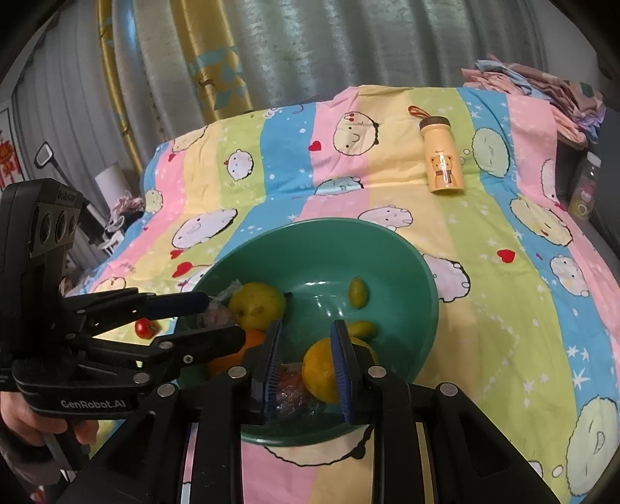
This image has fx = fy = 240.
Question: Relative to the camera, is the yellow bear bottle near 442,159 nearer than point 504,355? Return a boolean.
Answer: False

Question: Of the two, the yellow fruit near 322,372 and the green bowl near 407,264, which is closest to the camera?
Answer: The yellow fruit is nearer the lens.

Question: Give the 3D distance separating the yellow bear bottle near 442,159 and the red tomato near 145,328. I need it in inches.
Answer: Estimated: 20.9 inches.

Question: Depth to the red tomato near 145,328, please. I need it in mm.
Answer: Approximately 266 millimeters.

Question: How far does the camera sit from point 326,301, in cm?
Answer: It's roughly 25.5 centimeters from the lens.

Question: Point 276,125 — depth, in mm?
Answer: 474 millimeters from the camera.

